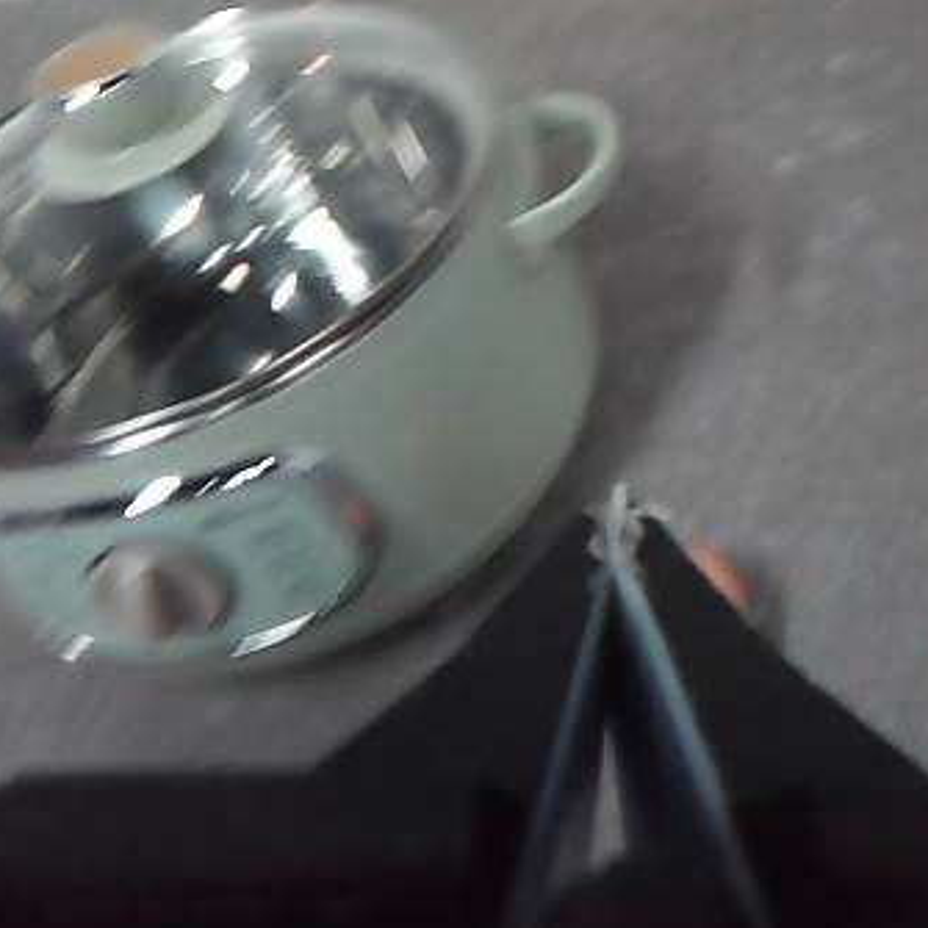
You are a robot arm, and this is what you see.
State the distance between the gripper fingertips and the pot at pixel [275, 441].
0.245m
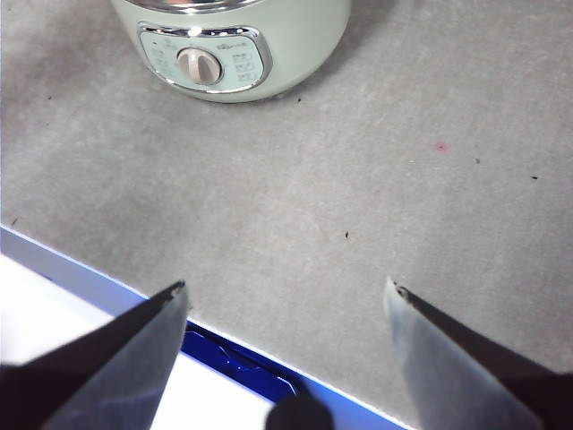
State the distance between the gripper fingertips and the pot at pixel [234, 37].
0.275m
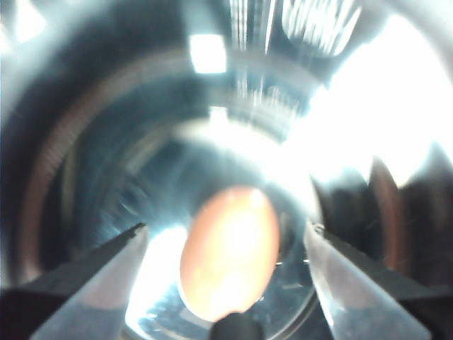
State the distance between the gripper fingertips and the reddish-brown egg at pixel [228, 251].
0.033m
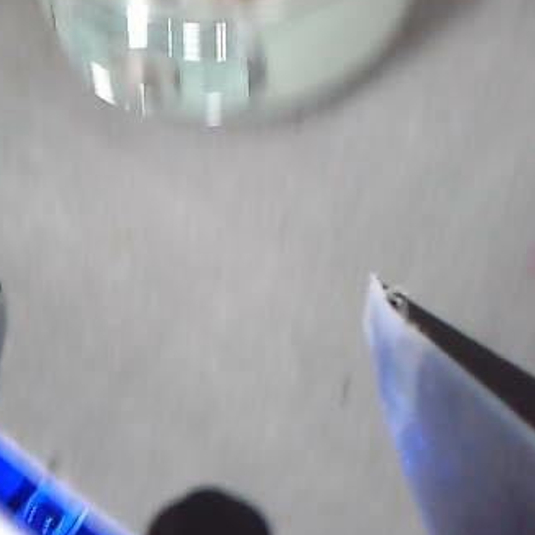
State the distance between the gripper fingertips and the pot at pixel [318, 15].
0.249m
